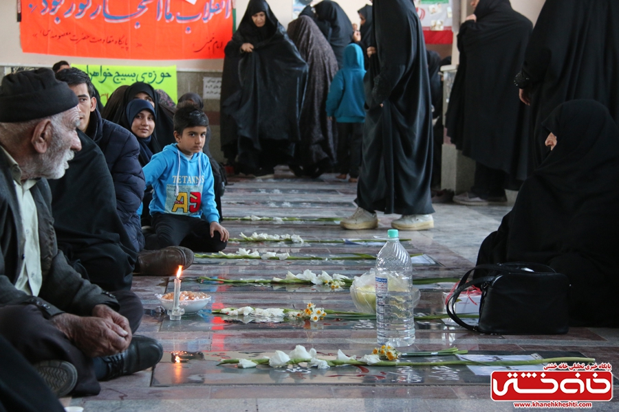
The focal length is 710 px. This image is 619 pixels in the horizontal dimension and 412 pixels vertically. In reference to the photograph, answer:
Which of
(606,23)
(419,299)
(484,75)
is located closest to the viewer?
(419,299)

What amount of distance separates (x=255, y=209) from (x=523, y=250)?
3429 millimetres

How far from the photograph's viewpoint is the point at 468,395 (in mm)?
2111

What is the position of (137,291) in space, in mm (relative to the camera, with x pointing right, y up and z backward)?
(-804, -401, -3340)

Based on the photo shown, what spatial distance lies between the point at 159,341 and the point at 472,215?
13.5 feet

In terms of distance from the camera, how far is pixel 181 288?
11.2 ft

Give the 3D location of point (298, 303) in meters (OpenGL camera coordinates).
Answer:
(-0.05, -0.43, -3.17)

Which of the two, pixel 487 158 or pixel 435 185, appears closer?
pixel 487 158

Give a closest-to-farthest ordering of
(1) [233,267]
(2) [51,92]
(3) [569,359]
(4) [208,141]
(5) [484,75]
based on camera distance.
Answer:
(2) [51,92] < (3) [569,359] < (1) [233,267] < (4) [208,141] < (5) [484,75]

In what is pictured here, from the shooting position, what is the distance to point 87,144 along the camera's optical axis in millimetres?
2797

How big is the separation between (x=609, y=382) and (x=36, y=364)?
1.68 meters

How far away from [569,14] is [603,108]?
1.72 meters

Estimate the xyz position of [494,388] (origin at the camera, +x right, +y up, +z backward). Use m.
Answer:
(0.56, -0.55, -2.15)

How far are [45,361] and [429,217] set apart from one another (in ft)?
12.7

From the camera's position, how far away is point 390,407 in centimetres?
201

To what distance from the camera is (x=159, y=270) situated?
3668mm

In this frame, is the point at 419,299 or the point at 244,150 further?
the point at 244,150

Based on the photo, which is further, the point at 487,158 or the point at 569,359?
the point at 487,158

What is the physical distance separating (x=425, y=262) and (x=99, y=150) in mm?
2058

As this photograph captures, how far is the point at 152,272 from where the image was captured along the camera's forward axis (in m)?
3.69

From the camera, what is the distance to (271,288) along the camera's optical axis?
344cm

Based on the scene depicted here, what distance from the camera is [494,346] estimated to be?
2584 millimetres

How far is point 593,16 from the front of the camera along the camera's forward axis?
470 cm
